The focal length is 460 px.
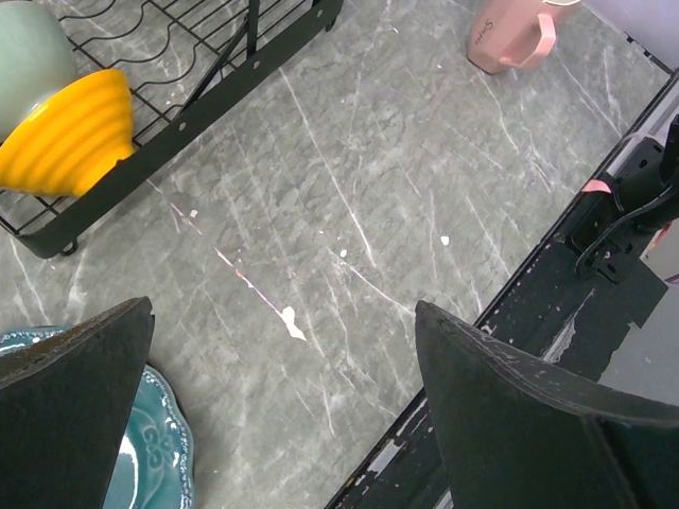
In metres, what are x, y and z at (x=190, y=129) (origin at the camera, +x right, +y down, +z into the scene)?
(-0.130, -0.109, 0.389)

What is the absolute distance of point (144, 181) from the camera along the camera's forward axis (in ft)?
1.331

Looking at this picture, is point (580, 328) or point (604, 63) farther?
point (604, 63)

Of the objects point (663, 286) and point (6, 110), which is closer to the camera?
point (6, 110)

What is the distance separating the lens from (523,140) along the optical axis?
1.760 feet

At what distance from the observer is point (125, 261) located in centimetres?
37.9

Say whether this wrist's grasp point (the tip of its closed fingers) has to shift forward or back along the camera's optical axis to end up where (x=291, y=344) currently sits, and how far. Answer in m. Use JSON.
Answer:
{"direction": "forward", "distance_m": 0.245}

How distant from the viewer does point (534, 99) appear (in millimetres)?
563

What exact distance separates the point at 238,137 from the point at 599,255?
0.388 m

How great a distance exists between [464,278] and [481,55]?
0.266 meters

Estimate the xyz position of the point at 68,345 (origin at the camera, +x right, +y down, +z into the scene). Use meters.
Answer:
(-0.059, 0.020, 0.095)

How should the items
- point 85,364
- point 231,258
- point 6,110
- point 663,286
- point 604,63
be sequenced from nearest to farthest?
1. point 85,364
2. point 6,110
3. point 231,258
4. point 663,286
5. point 604,63

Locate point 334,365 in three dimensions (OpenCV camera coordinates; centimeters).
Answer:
(-0.5, 9.6, 39.7)

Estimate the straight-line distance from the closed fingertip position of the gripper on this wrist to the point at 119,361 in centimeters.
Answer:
5.1

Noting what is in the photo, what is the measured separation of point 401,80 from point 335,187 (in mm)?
163

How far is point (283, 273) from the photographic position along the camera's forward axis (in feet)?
1.351

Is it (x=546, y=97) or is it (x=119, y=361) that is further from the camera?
(x=546, y=97)

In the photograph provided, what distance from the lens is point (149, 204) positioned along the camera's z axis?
40.0 cm

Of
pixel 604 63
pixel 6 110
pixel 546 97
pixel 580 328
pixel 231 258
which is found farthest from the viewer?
pixel 604 63

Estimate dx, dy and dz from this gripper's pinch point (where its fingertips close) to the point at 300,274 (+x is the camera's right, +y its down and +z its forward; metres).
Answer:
(-0.017, -0.001, 0.268)

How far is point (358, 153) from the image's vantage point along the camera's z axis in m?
0.474

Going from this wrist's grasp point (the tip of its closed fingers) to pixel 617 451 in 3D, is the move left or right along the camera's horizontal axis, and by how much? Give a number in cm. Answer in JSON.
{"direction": "right", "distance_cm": 5.2}

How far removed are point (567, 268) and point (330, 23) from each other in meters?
0.360

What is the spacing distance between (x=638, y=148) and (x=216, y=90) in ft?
1.597

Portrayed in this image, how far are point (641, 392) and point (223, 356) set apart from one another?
1.308 ft

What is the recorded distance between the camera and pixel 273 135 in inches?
17.96

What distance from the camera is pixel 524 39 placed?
48.7 cm
